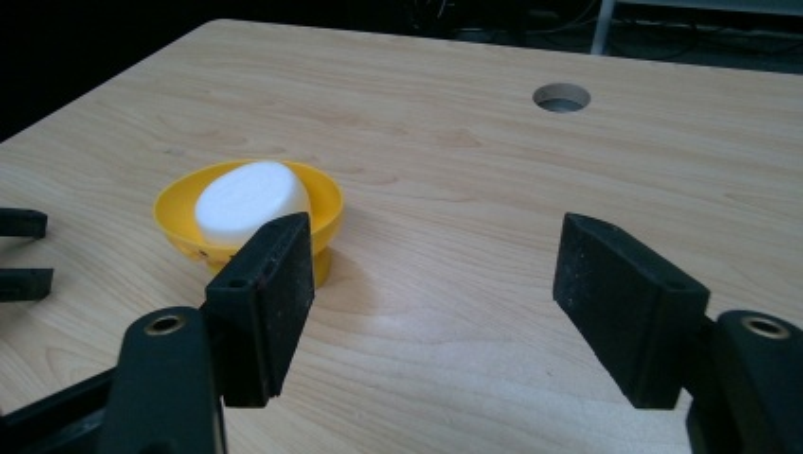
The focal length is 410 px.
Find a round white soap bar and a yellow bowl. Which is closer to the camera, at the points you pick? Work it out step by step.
Round white soap bar: at (258, 193), depth ≈ 24.1 cm
Yellow bowl: at (175, 205), depth ≈ 26.7 cm
Compare the depths: 24.1 < 26.7
Closer: round white soap bar
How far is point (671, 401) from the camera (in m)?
0.07
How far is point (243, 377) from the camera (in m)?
0.07
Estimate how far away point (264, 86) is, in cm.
46.5
